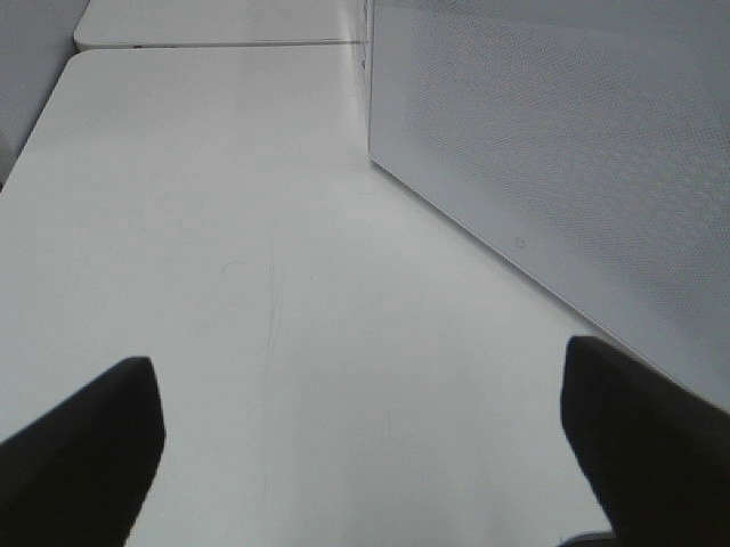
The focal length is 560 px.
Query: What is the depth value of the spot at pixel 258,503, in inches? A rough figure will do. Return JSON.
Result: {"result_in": 13}
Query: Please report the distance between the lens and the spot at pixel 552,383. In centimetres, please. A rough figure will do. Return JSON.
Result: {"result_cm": 39}
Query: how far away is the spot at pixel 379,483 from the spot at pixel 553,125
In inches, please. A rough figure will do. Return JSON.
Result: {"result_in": 10}
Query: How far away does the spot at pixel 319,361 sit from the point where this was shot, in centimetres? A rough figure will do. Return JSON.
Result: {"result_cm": 40}
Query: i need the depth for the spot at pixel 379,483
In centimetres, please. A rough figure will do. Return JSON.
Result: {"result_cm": 35}
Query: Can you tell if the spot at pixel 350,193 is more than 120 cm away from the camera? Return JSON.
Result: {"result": false}
